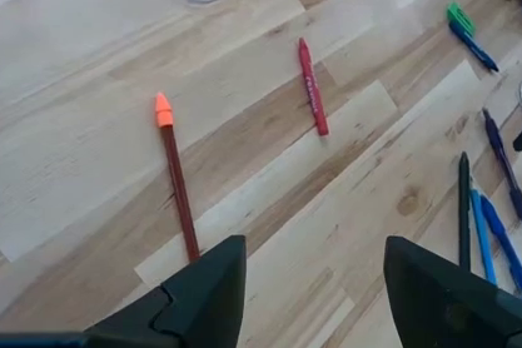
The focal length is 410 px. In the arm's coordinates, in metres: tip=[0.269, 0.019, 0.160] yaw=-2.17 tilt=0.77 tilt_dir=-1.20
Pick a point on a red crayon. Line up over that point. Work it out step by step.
Red crayon: pixel (312, 87)
Spot straight below the gripper: (168, 279)
Gap right in the image: about 0.107 m
Gap up in the image: about 0.162 m
Image right, in the arm's axes = (cos(yaw), sin(yaw)) = (cos(-2.17), sin(-2.17)) = (-0.564, -0.826)
Image up, in the arm's axes = (-sin(yaw), cos(yaw)) = (0.826, -0.564)
Move = gap right * image right + gap up * image up = 0.107 * (-0.564, -0.826) + 0.162 * (0.826, -0.564) = (0.073, -0.180) m
Target = tip + move = (0.269, 0.019) + (0.073, -0.180) = (0.342, -0.161) m
Distance to move = sqrt(0.073^2 + (-0.180)^2) = 0.194 m
Lined up before moving (within 0.02 m)? 0.194 >= 0.02, so no
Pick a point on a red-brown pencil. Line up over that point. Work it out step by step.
Red-brown pencil: pixel (177, 183)
Spot straight below the gripper: (168, 279)
Gap right in the image: about 0.000 m
Gap up in the image: about 0.063 m
Image right, in the arm's axes = (cos(yaw), sin(yaw)) = (cos(-2.17), sin(-2.17)) = (-0.564, -0.826)
Image up, in the arm's axes = (-sin(yaw), cos(yaw)) = (0.826, -0.564)
Move = gap right * image right + gap up * image up = 0.000 * (-0.564, -0.826) + 0.063 * (0.826, -0.564) = (0.052, -0.036) m
Target = tip + move = (0.269, 0.019) + (0.052, -0.036) = (0.321, -0.017) m
Distance to move = sqrt(0.052^2 + (-0.036)^2) = 0.063 m
Lined up before moving (within 0.02 m)? 0.063 >= 0.02, so no
